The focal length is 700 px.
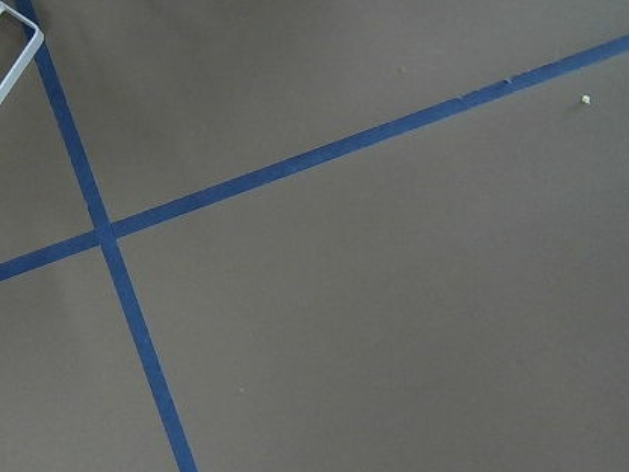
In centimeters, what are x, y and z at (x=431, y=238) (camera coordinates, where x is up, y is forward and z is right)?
(-0.1, 44.5, 7.2)

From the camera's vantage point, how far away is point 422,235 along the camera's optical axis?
44.4 cm

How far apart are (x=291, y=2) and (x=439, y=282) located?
19.8 cm

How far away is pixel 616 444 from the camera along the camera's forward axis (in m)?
0.456

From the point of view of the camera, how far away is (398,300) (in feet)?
1.447

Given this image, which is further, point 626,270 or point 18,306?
point 626,270

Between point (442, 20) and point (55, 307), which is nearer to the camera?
point (55, 307)

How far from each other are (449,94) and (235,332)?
0.200m

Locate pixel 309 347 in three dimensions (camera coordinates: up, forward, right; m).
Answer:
(-0.067, 0.433, -0.004)

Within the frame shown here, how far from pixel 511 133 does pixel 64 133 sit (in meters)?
0.279

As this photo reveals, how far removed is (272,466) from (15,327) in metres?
0.175

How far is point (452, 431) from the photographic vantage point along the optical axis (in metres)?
0.443

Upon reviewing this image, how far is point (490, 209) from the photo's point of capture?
0.450 m

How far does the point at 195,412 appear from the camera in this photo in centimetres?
42.4

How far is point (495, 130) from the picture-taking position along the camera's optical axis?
0.451m

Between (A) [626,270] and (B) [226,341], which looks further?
(A) [626,270]

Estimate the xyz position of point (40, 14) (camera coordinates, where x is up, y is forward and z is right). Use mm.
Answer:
(137, 416, -170)

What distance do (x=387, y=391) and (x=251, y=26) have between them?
9.44 inches

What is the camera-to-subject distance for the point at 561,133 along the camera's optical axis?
0.457 metres

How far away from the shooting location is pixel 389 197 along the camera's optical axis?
44.2 cm

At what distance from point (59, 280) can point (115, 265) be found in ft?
0.113
